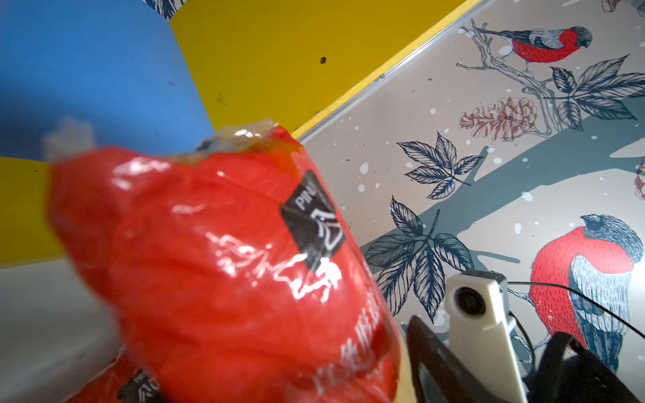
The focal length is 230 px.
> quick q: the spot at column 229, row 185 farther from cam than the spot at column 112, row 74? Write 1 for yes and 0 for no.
0
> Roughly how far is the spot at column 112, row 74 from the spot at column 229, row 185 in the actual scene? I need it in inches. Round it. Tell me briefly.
It comes to 7 in.
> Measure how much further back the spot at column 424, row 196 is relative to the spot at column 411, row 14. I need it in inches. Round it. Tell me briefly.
Just about 19 in.
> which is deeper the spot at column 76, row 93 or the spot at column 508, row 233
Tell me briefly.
The spot at column 508, row 233 is the farther one.
